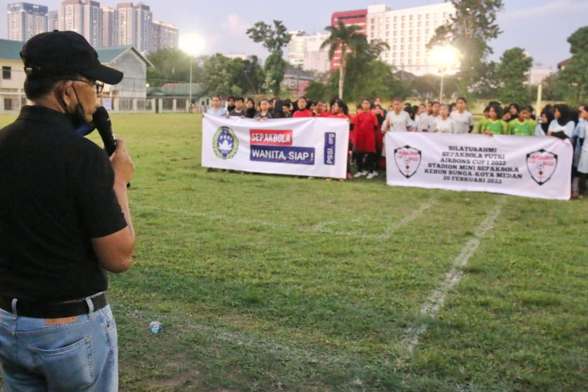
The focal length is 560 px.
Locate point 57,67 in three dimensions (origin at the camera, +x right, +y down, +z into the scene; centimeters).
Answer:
(-71, -38, 165)

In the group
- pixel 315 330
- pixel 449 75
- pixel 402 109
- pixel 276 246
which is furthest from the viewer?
pixel 449 75

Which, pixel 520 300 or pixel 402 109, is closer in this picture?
pixel 520 300

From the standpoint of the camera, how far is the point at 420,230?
752 centimetres

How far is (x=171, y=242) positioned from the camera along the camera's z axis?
6489 mm

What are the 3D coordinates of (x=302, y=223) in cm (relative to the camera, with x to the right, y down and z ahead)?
(12, 38, 768)

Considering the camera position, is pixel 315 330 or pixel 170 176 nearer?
pixel 315 330

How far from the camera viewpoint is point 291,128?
12.3 m

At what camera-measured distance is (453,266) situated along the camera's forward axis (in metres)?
5.83

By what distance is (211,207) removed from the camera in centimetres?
868

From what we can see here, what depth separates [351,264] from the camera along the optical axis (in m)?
5.80

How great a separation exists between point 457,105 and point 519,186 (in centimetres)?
244

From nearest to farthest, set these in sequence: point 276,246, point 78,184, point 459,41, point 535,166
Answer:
1. point 78,184
2. point 276,246
3. point 535,166
4. point 459,41

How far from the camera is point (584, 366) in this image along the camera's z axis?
145 inches

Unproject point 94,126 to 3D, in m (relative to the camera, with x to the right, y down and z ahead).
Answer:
(-0.66, -0.23, 1.82)

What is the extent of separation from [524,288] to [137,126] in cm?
2839

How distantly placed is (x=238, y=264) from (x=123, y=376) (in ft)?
7.72

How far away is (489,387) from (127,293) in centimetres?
299

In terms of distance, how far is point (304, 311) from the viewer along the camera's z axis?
4.50m

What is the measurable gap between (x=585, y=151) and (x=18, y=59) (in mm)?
50944

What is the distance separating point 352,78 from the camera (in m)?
62.1

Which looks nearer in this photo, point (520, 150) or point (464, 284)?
point (464, 284)

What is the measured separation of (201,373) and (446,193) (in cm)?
817
